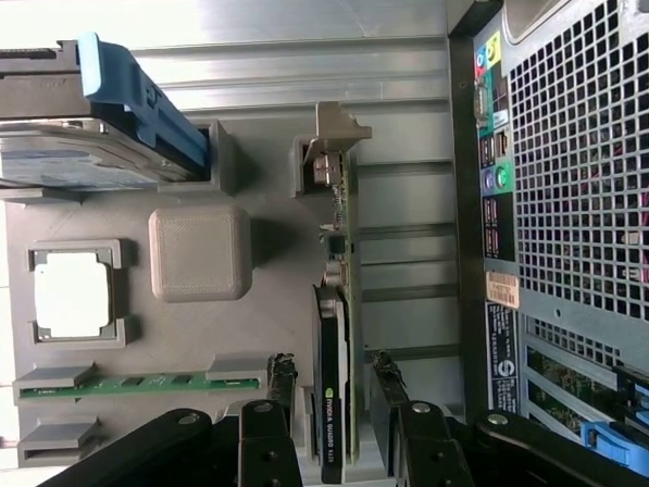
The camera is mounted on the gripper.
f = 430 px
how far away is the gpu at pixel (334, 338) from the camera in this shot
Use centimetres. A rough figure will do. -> It's about 19 centimetres away.
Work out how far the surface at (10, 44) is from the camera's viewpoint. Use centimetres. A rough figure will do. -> About 26 centimetres.
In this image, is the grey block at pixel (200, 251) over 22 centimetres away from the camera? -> no
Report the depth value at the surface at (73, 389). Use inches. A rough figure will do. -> Somewhere near 9 inches.
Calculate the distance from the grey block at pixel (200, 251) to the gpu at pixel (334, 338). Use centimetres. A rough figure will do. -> About 9 centimetres, straight-line.
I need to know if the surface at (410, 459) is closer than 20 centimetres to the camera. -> yes
